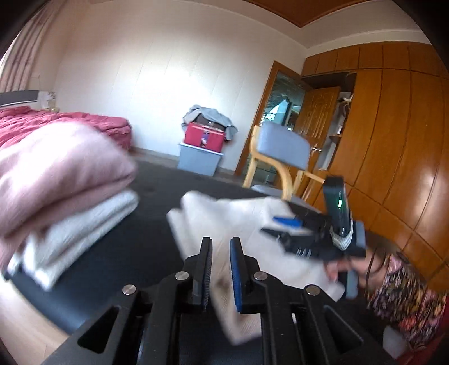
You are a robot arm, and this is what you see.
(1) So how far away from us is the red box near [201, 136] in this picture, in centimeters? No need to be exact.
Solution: 206 centimeters.
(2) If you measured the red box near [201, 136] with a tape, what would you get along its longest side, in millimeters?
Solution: I'd put the red box near [201, 136] at 494 millimeters.
